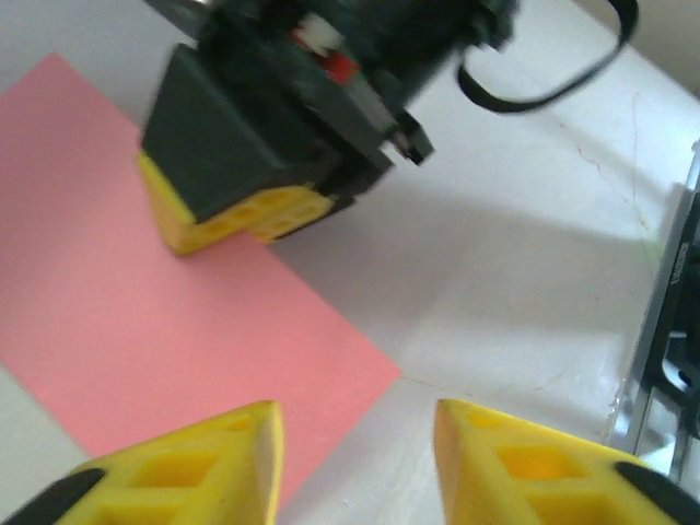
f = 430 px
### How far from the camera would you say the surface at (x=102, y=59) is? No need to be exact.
About 0.23m

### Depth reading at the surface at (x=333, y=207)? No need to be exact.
About 0.17m

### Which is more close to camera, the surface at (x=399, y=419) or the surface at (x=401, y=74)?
The surface at (x=401, y=74)

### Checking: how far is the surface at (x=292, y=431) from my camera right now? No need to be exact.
About 0.15m

